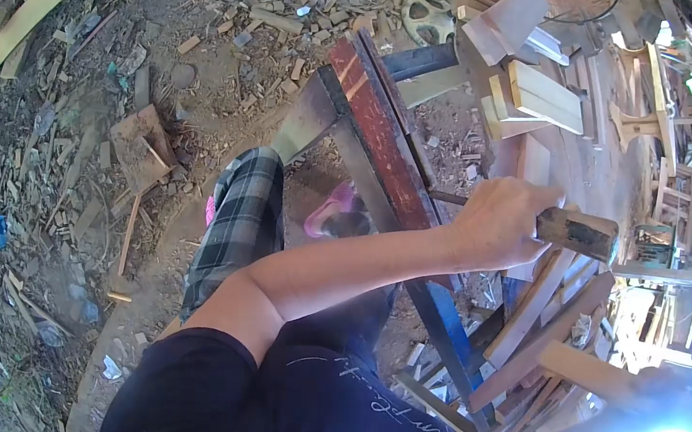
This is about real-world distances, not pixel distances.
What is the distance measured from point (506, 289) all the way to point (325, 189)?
708 millimetres

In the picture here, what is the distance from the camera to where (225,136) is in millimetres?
933

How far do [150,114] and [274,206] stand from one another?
0.672m

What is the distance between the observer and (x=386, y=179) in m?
0.384

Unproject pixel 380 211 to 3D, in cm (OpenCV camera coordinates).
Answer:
(5.2, -0.7, 43.6)

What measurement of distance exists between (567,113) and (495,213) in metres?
0.484

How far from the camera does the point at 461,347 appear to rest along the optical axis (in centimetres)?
47.1

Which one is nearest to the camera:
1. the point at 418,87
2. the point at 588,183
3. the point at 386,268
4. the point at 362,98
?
the point at 386,268

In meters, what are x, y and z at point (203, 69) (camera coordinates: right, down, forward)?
(-0.531, -0.526, 0.885)

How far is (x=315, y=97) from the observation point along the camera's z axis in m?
0.400

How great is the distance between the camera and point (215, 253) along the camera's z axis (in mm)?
460

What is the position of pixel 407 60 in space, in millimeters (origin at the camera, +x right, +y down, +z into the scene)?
(90, -244, 408)

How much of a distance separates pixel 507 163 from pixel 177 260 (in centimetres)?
97.5

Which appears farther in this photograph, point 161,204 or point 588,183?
point 588,183

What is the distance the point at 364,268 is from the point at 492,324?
1.401 feet

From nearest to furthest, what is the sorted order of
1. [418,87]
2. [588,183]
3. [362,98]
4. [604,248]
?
1. [604,248]
2. [362,98]
3. [418,87]
4. [588,183]

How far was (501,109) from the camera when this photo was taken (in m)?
0.423

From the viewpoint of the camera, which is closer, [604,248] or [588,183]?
[604,248]

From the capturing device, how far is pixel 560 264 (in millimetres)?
538

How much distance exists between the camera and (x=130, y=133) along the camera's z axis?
779 mm

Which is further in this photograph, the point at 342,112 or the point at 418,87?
the point at 418,87

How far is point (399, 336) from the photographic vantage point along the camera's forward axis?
1.182 m

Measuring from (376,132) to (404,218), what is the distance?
120 mm
